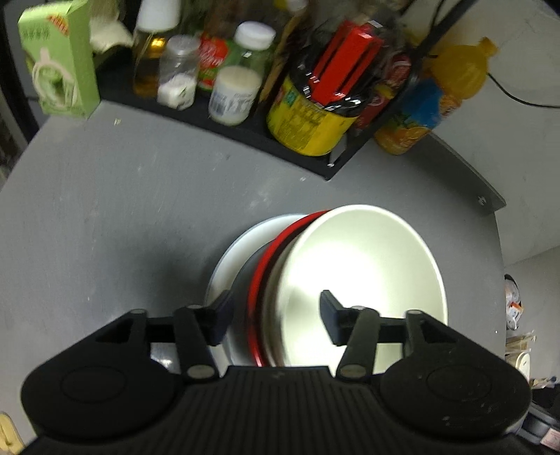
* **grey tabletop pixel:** (123,210)
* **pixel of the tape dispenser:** not in frame
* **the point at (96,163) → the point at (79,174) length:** 1 inch
